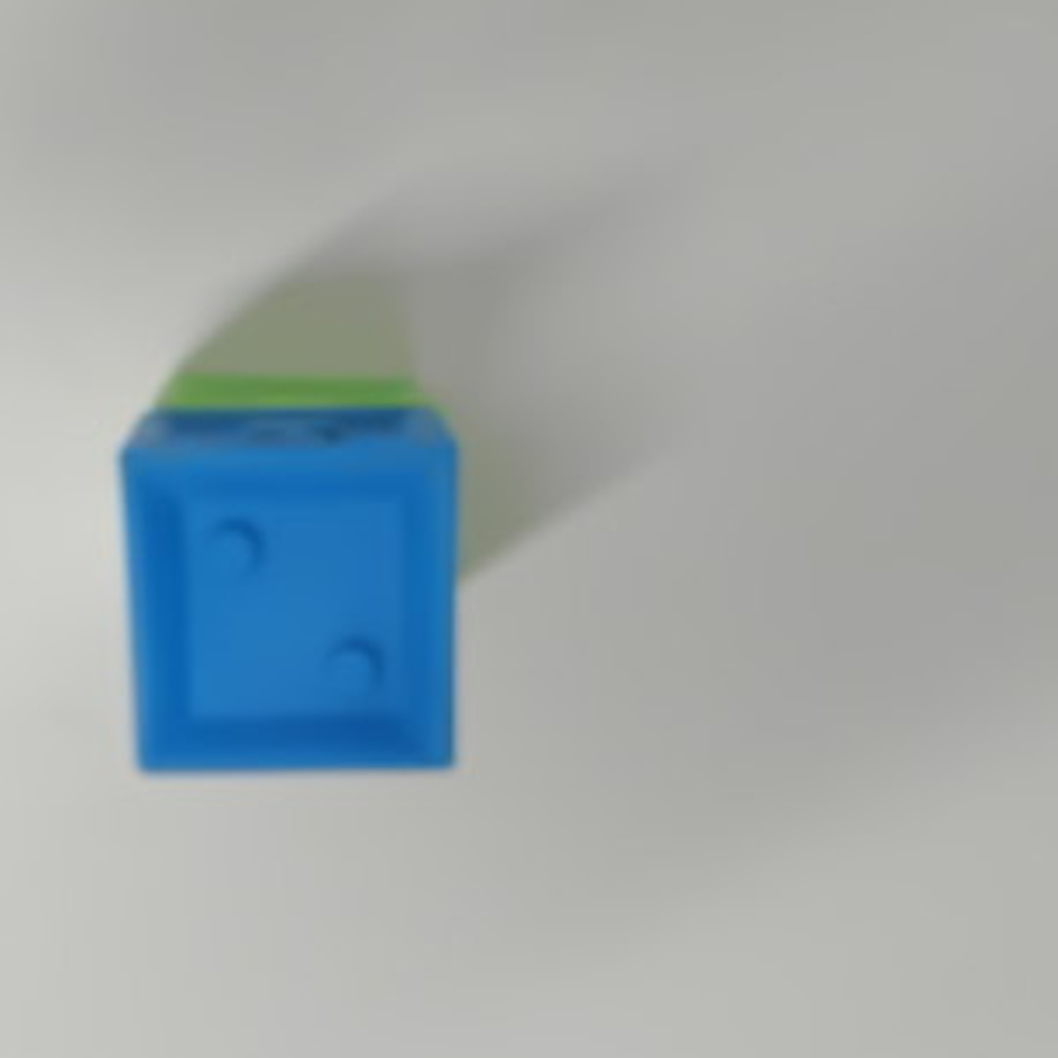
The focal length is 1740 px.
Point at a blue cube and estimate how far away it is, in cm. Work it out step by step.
Pixel: (294, 535)
Edge pixels: (134, 591), (454, 586)
Apparent size = √((454 - 134)² + (591 - 586)²) = 320 px
Real size ≈ 5.1 cm
Depth = focal length · real size / apparent size = 1740 · 5.1 / 320 = 27.7 cm
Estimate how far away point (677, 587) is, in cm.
38.6
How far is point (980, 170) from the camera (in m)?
0.360
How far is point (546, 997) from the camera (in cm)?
41.6
